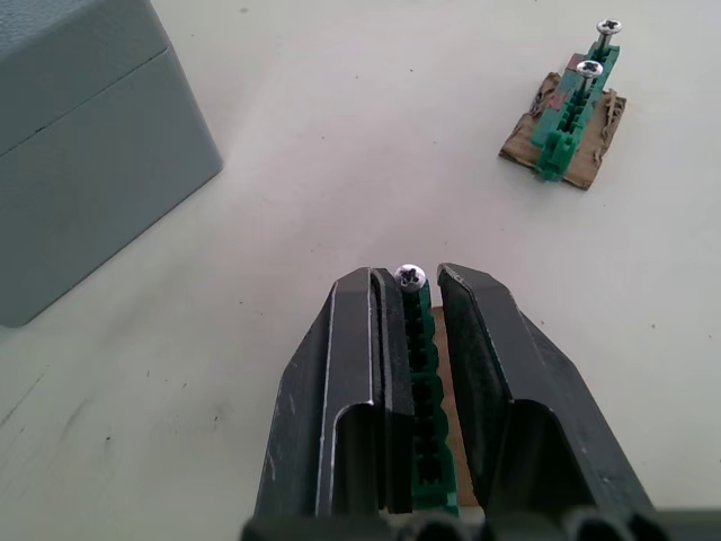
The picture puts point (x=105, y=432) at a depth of 9.9cm.
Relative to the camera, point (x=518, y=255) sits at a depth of 11.5cm.
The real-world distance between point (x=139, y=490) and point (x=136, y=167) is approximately 7.4cm.
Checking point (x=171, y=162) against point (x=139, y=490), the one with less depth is point (x=139, y=490).
